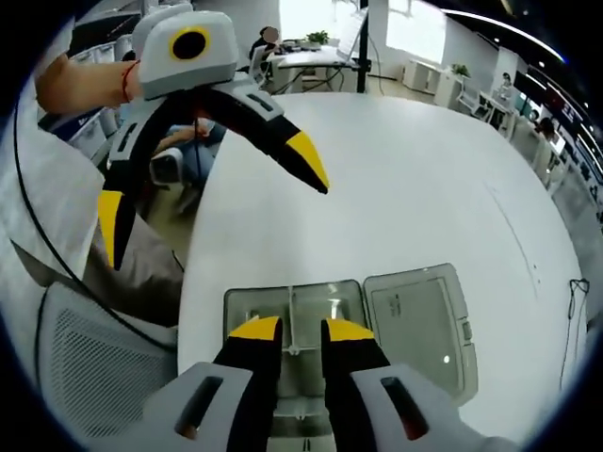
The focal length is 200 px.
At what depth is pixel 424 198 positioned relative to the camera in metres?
0.270

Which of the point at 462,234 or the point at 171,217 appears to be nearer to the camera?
the point at 462,234

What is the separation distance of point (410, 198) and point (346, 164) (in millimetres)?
119

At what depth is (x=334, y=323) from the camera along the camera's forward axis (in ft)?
0.328

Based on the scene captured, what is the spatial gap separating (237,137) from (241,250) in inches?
11.04

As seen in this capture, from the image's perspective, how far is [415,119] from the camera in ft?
1.460

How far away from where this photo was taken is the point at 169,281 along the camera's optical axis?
0.267m

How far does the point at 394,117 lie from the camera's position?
0.438m

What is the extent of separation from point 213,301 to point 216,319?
0.069 ft

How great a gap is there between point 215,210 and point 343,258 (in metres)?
0.190

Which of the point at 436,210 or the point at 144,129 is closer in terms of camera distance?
the point at 144,129

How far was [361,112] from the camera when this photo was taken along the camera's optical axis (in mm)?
444

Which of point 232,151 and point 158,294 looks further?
point 232,151

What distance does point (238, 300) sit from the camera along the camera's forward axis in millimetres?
162

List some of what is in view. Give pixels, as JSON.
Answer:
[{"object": "thin clear divider", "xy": [290, 315]}]

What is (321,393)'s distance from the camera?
0.140m

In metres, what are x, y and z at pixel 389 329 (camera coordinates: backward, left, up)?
(-0.151, -0.078, -0.088)

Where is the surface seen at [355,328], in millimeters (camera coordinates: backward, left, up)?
(-94, -28, -52)
